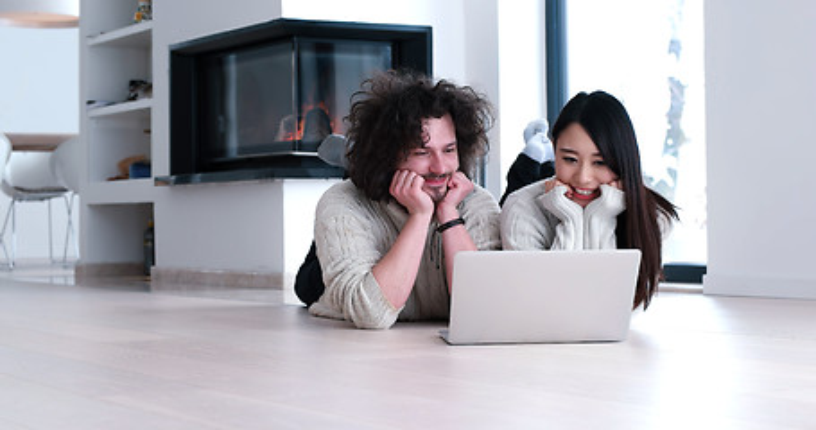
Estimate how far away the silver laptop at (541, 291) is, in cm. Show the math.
Edge pixels: (450, 299), (633, 296)
Actual span ≈ 33.1 cm
Apparent span = sqrt((633 - 450)^2 + (299 - 296)^2) = 183 px
Focal length ≈ 1210 px
Depth = focal length * actual span / apparent span = 1210 * 33.1 / 183 = 218.9 cm
